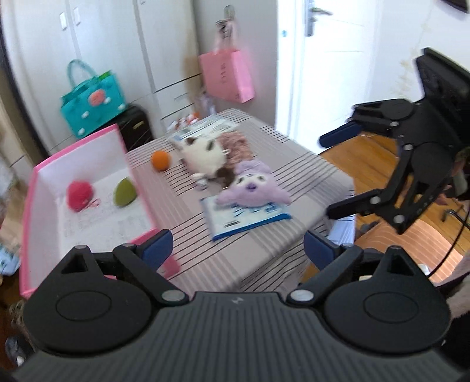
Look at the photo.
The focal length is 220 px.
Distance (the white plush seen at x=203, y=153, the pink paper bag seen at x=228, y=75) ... 0.789 m
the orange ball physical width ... 0.042 m
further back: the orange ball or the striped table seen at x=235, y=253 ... the orange ball
